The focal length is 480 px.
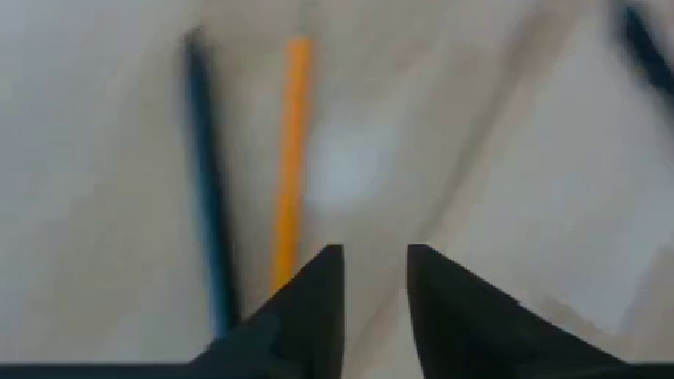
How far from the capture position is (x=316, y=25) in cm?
16.6

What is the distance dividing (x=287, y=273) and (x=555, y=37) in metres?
0.14

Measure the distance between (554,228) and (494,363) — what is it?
150mm

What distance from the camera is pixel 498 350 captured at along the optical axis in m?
0.06

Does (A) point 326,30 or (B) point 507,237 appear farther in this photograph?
(B) point 507,237

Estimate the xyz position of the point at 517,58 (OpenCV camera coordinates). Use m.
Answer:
(0.071, -0.052, 0.187)

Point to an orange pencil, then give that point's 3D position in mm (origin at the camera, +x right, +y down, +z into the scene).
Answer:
[292, 134], at (-15, -19, 164)

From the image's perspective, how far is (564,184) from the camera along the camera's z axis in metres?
0.19

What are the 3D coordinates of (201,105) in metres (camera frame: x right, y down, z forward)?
(-0.044, -0.027, 0.152)

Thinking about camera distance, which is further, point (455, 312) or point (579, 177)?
point (579, 177)

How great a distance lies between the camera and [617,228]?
20.2cm

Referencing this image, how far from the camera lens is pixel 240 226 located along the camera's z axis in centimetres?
16.1

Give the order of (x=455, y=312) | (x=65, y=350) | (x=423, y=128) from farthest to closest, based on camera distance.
(x=423, y=128)
(x=65, y=350)
(x=455, y=312)

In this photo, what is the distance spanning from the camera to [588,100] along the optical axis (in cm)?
19.6

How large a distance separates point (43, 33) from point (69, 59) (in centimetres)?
1.1

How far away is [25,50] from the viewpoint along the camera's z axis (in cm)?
14.3

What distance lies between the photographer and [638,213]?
20.4 centimetres

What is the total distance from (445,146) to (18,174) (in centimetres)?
14.4
